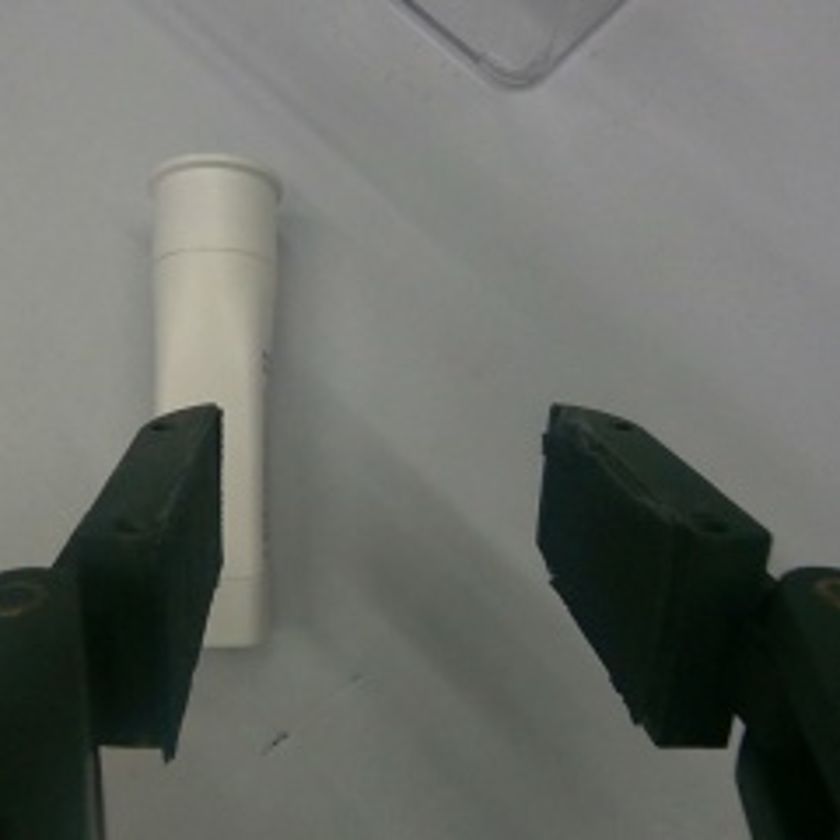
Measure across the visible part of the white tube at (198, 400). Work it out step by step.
Physical size ≈ 2.1 cm
Opposite edges: (155, 400), (264, 400)
Apparent size = 264 − 155 = 109 px
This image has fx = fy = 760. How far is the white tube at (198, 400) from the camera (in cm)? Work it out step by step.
Depth = focal length × physical size ÷ apparent size = 760 × 2.1 ÷ 109 = 14.6 cm
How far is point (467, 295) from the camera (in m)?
0.16
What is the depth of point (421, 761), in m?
0.14
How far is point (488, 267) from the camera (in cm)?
16.2
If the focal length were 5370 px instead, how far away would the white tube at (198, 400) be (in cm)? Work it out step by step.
Depth = focal length × physical size ÷ apparent size = 5370 × 2.1 ÷ 109 = 103.5 cm
